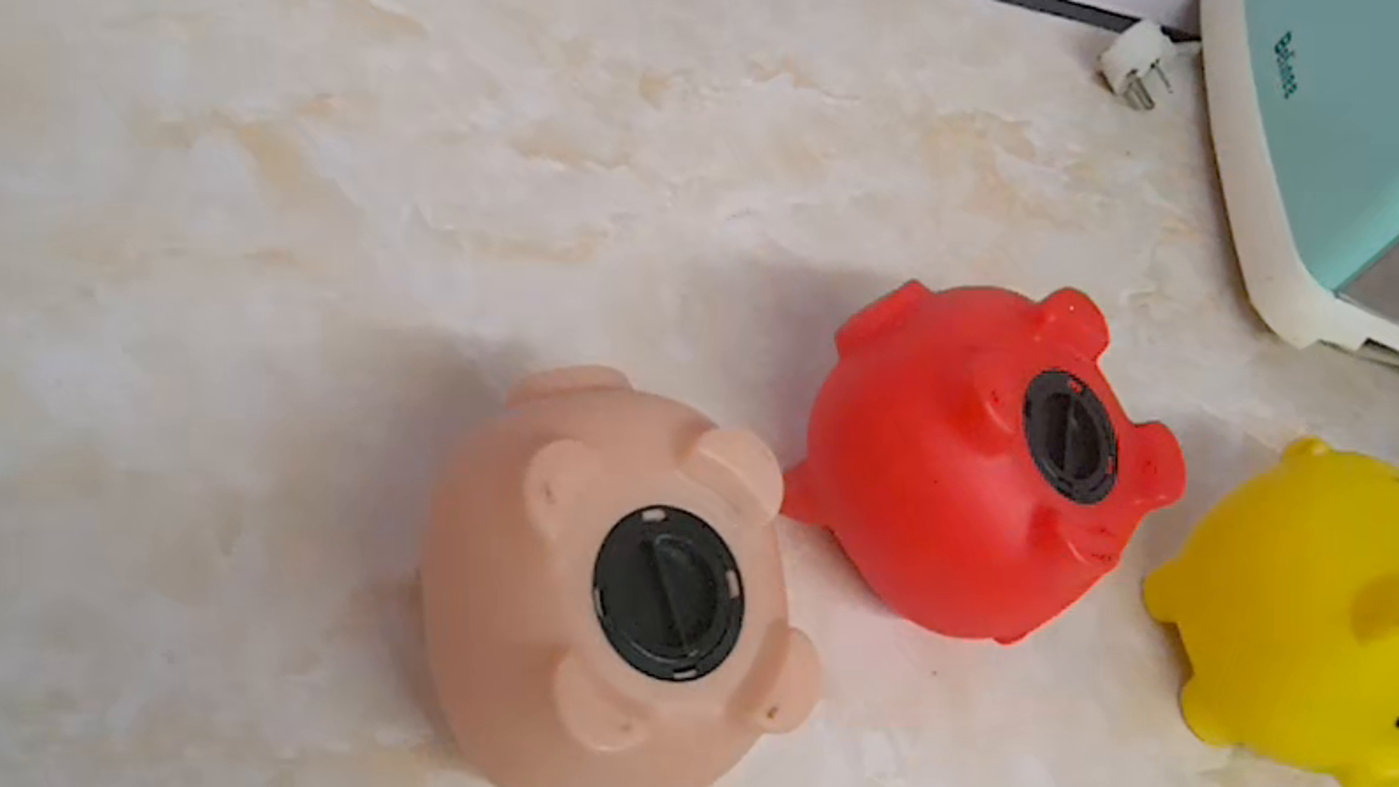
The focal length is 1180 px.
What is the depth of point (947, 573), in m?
0.39
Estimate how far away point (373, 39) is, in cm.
48.3
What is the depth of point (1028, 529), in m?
0.37
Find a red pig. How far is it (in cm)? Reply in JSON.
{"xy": [963, 467], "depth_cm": 36.9}
